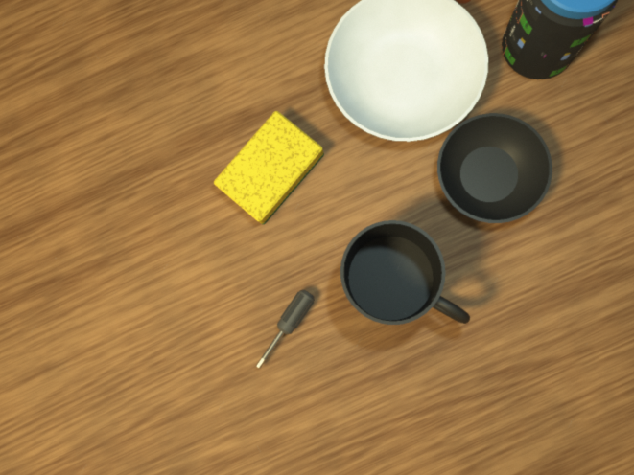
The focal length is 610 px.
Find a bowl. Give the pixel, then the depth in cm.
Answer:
(406, 63), 64.2 cm

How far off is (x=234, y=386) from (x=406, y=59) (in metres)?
0.386

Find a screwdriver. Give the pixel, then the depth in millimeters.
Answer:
(290, 320), 607 millimeters

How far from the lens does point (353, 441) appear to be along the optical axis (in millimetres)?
604

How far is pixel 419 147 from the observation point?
634 millimetres

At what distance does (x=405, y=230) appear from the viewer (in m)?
0.560

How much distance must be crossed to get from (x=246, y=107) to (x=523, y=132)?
0.955 ft

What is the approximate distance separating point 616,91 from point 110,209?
0.547 metres

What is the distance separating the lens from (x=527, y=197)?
59.9cm

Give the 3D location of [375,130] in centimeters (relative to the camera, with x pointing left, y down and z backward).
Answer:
(-5.9, -10.7, -60.7)

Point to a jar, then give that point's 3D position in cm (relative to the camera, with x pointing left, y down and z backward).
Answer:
(562, 6), at (-20.1, -19.0, -49.0)

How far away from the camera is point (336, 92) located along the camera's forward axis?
61.5cm

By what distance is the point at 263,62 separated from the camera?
663mm

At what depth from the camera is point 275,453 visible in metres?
0.610

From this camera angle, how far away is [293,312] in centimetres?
60.7

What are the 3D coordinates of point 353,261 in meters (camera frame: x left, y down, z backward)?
(-0.037, 0.025, -0.622)

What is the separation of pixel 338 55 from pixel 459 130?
0.149 meters
